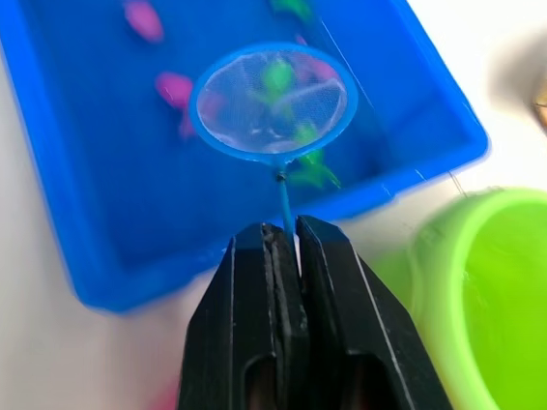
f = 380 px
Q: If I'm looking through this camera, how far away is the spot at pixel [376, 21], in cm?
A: I'd say 23.4 centimetres.
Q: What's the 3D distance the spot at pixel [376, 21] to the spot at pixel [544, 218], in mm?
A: About 145 millimetres.
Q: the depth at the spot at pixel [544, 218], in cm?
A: Somewhere near 18.0 centimetres.
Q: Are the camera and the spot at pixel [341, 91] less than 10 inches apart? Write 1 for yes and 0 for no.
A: 1
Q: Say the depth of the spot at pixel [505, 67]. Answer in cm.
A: It's about 36.0 centimetres away.
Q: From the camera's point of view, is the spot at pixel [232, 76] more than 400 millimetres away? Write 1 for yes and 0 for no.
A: 0
